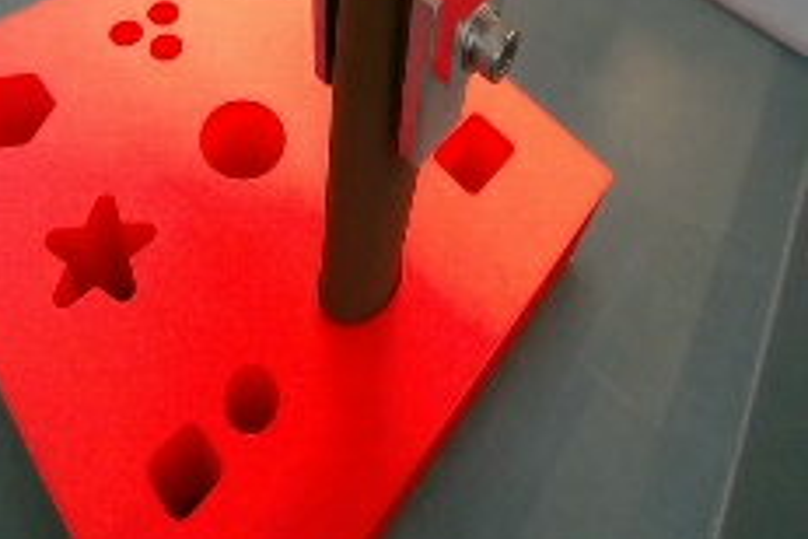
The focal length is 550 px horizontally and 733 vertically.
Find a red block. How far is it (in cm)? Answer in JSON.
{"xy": [134, 267], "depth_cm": 19.3}
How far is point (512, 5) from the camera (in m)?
0.396
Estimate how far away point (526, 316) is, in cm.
22.7
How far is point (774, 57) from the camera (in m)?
0.407
